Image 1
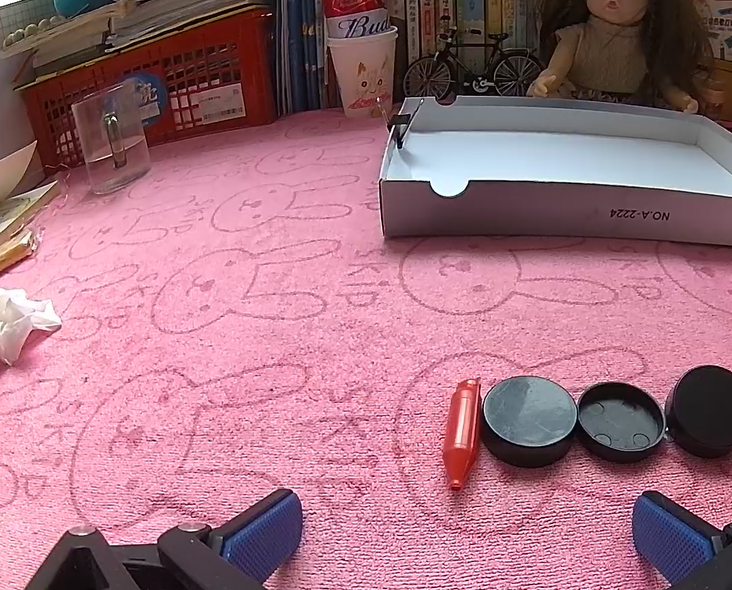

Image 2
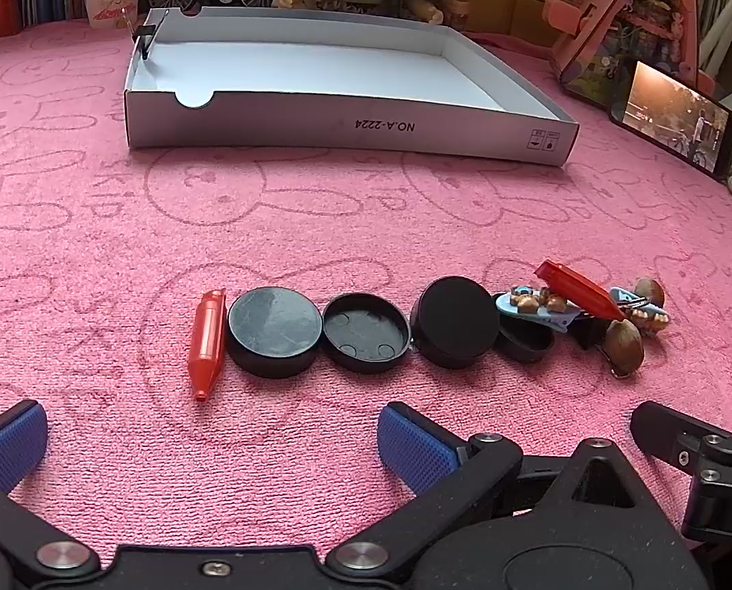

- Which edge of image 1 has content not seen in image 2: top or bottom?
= top
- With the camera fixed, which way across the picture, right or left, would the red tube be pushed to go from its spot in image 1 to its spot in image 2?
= left
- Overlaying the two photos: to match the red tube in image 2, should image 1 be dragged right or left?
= left
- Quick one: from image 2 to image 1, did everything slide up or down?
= down
